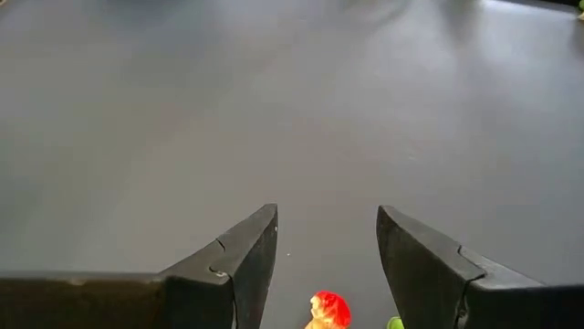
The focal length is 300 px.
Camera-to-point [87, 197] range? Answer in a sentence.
The distance from the camera to point [87, 197] comes out to 0.207 m.
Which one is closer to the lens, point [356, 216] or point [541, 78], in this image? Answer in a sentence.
Looking at point [356, 216] and point [541, 78], what sits nearer the lens is point [356, 216].
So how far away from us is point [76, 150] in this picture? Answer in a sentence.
From the viewpoint of this photo, point [76, 150] is 0.225 m away.
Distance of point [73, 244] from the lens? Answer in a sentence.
The camera sees point [73, 244] at a depth of 0.191 m.
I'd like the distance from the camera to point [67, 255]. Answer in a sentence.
The camera is separated from point [67, 255] by 0.188 m.
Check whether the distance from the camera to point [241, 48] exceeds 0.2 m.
Yep.
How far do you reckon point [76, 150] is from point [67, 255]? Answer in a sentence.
Measured point to point, point [76, 150] and point [67, 255] are 0.082 m apart.
